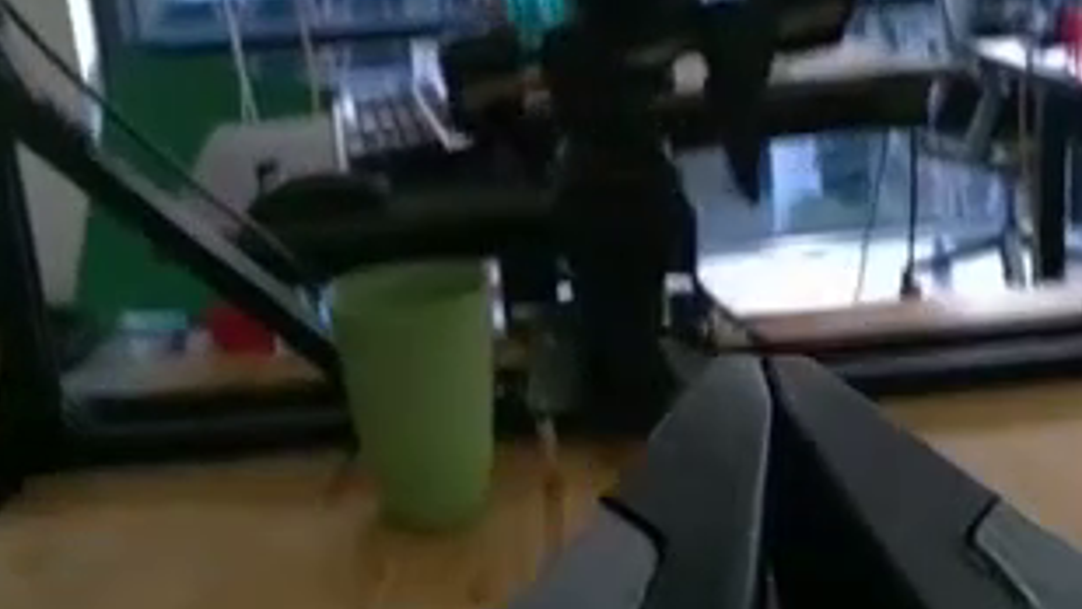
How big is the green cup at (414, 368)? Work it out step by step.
Real size: about 14.3 cm
Edges: (405, 263), (430, 531)
Size in the image = sqrt((430 - 405)^2 + (531 - 263)^2) = 269 px
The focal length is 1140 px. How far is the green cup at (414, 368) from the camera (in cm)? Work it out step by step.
Distance from the camera = focal length * real size / size in the image = 1140 * 14.3 / 269 = 60.6 cm
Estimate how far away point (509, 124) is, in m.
0.49
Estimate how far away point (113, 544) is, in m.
0.59
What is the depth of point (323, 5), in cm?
339.9
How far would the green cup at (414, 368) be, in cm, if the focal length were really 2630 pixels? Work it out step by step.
Distance from the camera = focal length * real size / size in the image = 2630 * 14.3 / 269 = 139.8 cm
